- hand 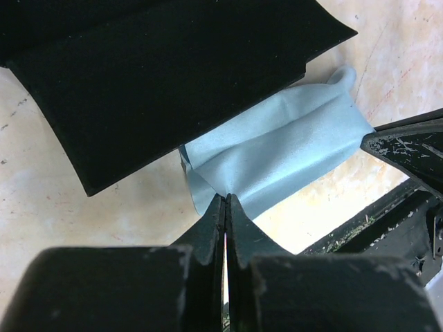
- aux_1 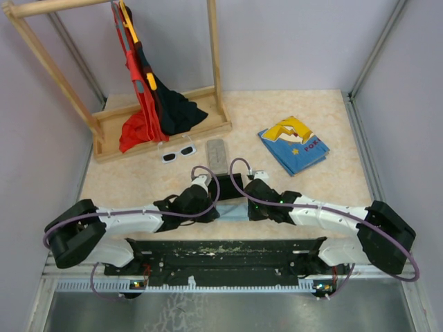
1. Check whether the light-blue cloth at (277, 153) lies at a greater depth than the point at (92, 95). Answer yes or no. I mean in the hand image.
Yes
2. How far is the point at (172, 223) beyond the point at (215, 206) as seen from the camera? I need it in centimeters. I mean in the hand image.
Roughly 3.1 centimetres
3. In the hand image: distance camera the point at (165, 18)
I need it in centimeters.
Roughly 12.1 centimetres
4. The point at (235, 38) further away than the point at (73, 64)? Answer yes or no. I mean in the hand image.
Yes
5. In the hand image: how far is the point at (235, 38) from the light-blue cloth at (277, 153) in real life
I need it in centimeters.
Roughly 6.6 centimetres
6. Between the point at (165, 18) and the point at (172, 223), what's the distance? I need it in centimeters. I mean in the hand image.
Roughly 10.4 centimetres
